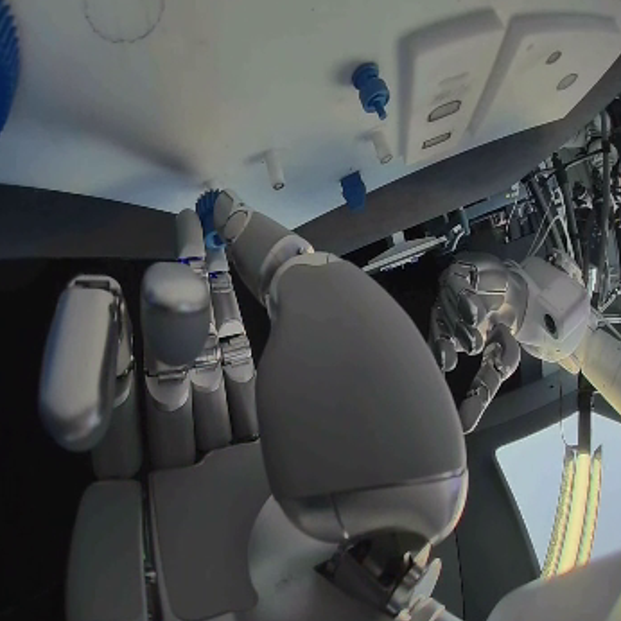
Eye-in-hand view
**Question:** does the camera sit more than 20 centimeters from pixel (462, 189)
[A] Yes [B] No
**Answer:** [A]

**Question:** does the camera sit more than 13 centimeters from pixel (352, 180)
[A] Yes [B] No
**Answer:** [A]

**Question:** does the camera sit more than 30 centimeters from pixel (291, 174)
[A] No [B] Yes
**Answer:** [A]

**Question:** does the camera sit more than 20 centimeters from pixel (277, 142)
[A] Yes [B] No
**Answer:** [B]

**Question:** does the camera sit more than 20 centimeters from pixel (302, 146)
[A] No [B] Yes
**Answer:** [A]

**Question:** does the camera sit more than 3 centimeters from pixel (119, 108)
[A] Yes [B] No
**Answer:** [A]

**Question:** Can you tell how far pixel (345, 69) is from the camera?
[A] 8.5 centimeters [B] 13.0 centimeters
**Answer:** [A]

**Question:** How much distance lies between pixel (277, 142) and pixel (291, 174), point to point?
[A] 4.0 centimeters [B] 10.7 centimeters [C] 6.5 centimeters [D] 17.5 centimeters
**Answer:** [A]

